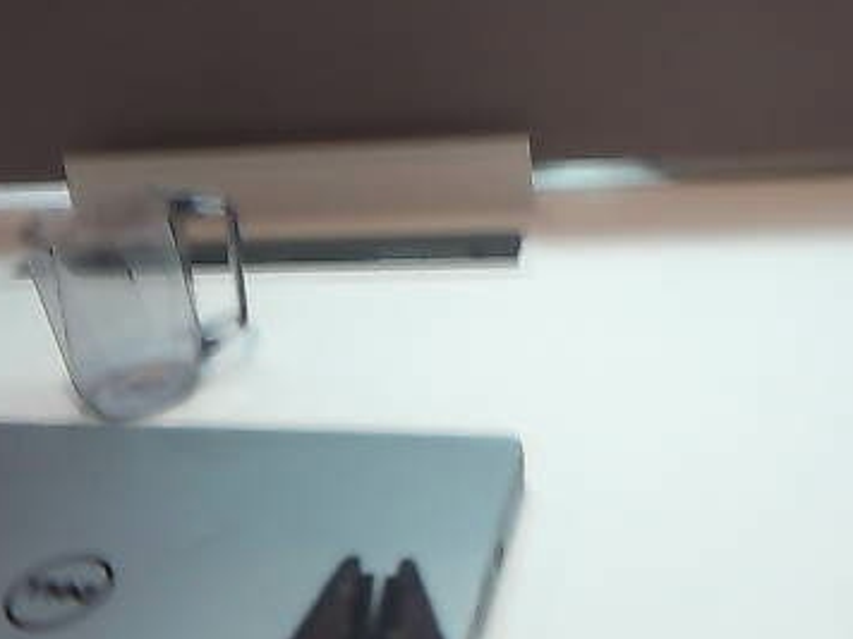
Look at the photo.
Q: What forward advance puts the fingertips level with the laptop at <41, 589>, in cm? No need to be exact. Don't use digits.
A: Twenty-one centimetres.
Q: Is the target, the laptop at <41, 589>, left or right of where the fingers are?
A: Left.
